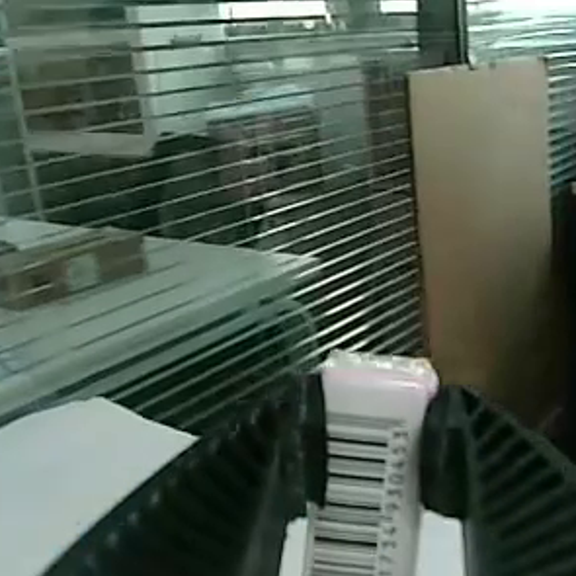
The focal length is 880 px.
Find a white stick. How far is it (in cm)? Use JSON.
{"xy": [356, 557], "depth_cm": 13.6}
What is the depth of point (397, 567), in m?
0.137
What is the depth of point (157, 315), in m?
0.859
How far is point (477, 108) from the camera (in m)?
1.222
